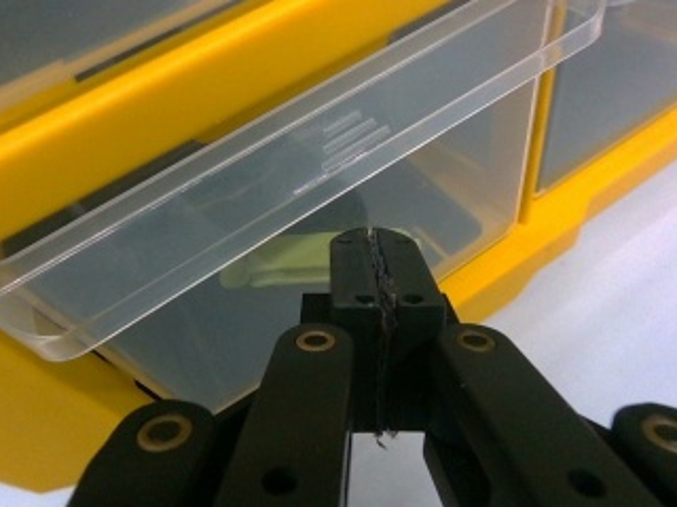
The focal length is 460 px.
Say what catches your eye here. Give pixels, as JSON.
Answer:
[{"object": "tilted-out clear bin", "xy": [280, 180]}]

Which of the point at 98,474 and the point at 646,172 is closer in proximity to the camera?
the point at 98,474

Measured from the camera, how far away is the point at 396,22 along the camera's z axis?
7.4cm

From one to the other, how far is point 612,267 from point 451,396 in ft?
0.40

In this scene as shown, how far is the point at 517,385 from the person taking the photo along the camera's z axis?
6.4cm

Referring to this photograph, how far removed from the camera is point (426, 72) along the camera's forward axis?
0.08 m

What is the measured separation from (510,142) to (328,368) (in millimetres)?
86

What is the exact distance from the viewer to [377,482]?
0.440 feet

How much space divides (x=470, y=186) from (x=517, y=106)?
23mm

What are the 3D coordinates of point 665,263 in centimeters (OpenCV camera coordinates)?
(11.2, 0.3, 15.9)

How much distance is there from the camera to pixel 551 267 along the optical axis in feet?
0.55

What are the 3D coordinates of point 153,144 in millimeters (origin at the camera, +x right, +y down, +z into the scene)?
(-26, -16, 65)

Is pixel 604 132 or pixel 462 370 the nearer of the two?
pixel 462 370

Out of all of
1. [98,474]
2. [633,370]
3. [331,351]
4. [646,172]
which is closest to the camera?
[98,474]

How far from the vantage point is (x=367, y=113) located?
0.08 metres

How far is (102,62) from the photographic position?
0.06 meters

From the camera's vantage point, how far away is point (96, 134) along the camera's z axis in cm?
6.0

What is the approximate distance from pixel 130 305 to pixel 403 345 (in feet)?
0.15
